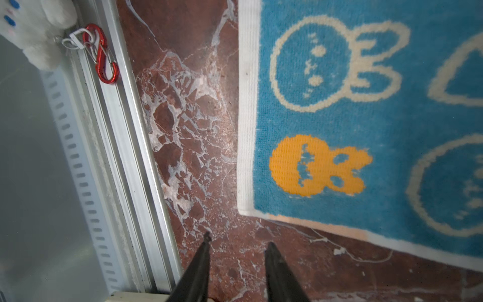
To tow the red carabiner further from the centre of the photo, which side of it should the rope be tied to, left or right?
left
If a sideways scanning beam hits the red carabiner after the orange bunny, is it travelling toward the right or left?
left
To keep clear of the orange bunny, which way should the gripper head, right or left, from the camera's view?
left
